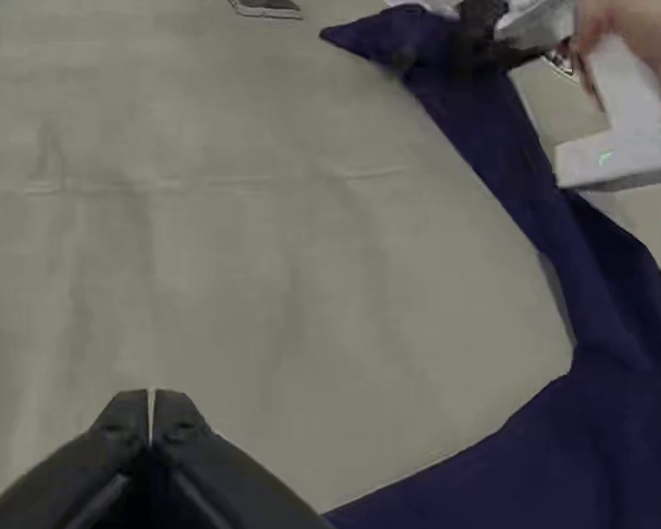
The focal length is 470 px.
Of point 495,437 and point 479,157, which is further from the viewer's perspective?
point 479,157

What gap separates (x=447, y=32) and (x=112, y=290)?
369 millimetres

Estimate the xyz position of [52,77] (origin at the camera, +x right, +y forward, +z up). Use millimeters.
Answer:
(-201, 289, 141)

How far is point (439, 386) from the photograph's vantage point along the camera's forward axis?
0.221m

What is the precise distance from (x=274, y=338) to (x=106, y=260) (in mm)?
87

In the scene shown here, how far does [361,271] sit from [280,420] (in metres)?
0.094

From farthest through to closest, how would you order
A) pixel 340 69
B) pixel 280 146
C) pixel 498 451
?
pixel 340 69, pixel 280 146, pixel 498 451

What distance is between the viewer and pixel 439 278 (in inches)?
10.43

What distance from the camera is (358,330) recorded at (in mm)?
227

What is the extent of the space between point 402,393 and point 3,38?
1.360 ft

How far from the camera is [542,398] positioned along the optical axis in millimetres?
233

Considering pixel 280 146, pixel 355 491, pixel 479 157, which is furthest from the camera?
pixel 479 157

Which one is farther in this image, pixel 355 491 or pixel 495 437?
pixel 495 437

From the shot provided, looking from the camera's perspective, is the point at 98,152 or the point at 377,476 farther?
the point at 98,152

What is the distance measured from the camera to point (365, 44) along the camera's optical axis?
1.404ft

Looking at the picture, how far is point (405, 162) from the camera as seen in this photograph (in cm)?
33.0

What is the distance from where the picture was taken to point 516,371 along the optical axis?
0.789 ft

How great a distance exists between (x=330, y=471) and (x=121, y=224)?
15.4 centimetres

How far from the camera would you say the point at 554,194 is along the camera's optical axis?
332 millimetres

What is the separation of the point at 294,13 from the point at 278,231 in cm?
34.0

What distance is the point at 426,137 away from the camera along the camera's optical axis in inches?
14.22

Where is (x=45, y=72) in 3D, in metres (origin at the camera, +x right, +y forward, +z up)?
(-0.210, 0.291, 0.148)

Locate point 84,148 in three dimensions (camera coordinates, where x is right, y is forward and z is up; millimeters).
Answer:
(-144, 248, 69)
